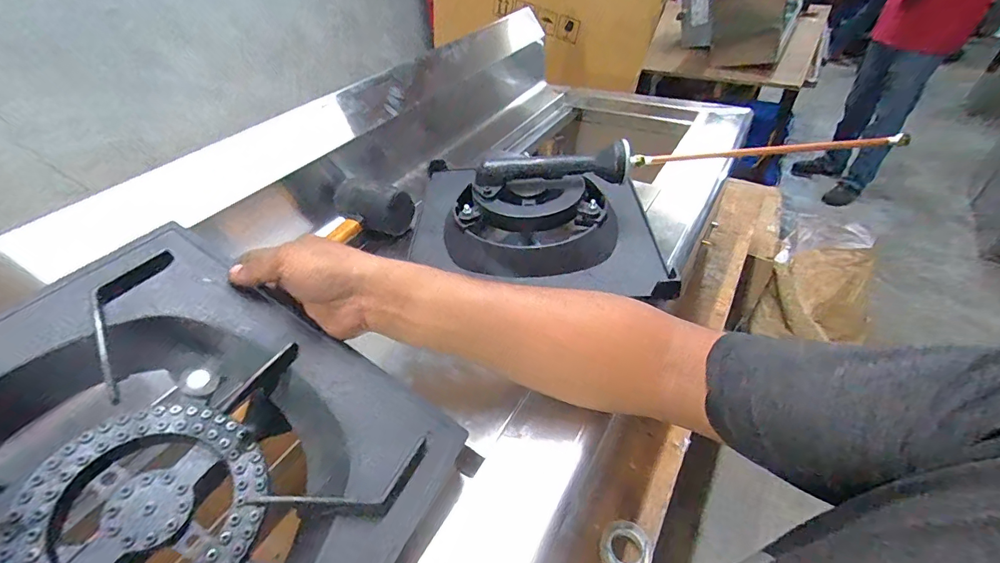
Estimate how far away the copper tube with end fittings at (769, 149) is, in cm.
50.7
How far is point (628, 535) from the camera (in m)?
0.541
